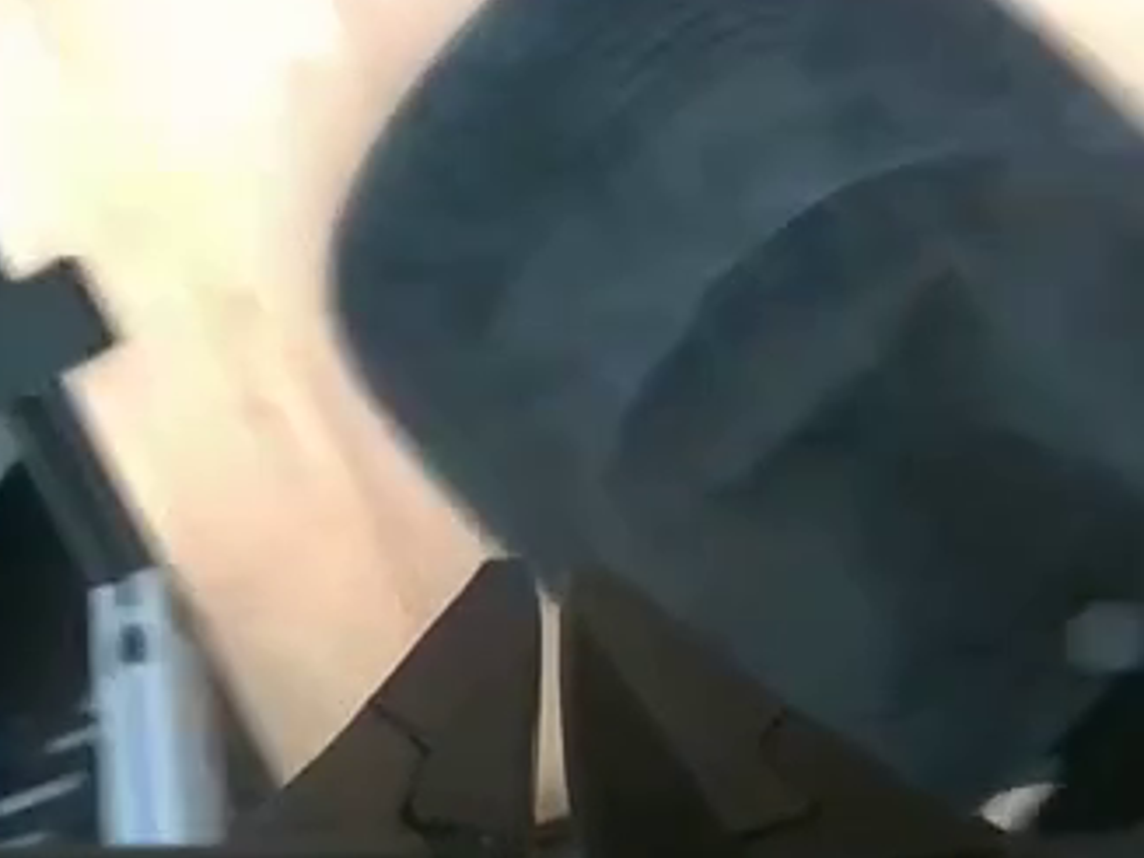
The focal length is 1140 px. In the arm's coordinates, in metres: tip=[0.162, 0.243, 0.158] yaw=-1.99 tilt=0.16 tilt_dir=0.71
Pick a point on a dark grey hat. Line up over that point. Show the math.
Dark grey hat: pixel (837, 351)
Spot straight below the gripper: (589, 318)
Gap right in the picture ≈ 0.050 m
Gap up in the picture ≈ -0.004 m
Picture right, in the arm's axes = (cos(yaw), sin(yaw)) = (cos(-1.99), sin(-1.99)) = (-0.407, -0.913)
Picture up, in the arm's axes = (-sin(yaw), cos(yaw)) = (0.913, -0.407)
Move = gap right · picture right + gap up · picture up = 0.050 · (-0.407, -0.913) + (-0.004) · (0.913, -0.407) = (-0.024, -0.044) m
New position = tip + move = (0.162, 0.243) + (-0.024, -0.044) = (0.138, 0.199) m
Distance to move = √((-0.024)² + (-0.044)²) = 0.050 m
Lined up already (within 0.02 m)? 0.050 ≥ 0.02, so no
